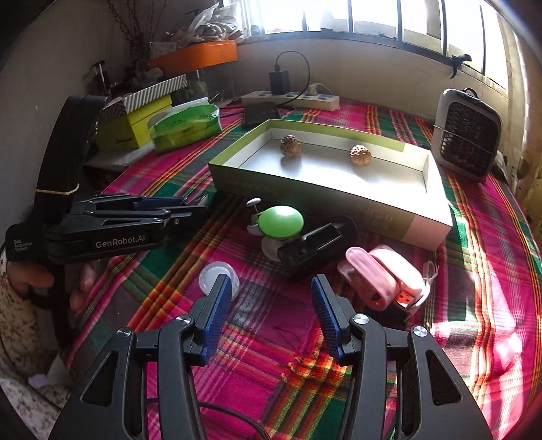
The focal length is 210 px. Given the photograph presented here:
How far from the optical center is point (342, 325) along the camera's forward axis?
7.2 centimetres

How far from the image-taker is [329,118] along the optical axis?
367mm

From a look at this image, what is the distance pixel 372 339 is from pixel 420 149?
10.31 inches

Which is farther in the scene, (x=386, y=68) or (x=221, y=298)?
(x=386, y=68)

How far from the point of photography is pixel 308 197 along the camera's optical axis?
0.181 meters

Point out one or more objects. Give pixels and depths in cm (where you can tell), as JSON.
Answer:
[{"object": "pink USB gadget", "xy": [383, 278], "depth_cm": 11.9}, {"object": "small clear lid", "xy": [210, 273]}, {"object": "green-capped white bottle", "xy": [279, 220], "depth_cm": 15.2}, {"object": "small fan heater", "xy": [467, 135]}]

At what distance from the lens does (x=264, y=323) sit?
0.130 meters

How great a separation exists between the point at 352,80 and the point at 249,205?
55.4 cm

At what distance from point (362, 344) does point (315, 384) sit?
62 mm

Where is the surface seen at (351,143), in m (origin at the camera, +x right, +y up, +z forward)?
(0.115, 0.116, 0.258)

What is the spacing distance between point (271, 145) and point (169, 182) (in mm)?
158

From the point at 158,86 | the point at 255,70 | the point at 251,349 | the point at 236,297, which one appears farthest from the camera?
the point at 255,70

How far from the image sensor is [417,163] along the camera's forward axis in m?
0.224

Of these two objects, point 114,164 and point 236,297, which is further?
point 114,164

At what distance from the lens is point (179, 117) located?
1.086 ft

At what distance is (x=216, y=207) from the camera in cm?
21.4

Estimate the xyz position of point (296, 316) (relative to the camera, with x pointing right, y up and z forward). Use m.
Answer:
(0.018, -0.061, 0.131)

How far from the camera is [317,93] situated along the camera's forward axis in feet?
1.465
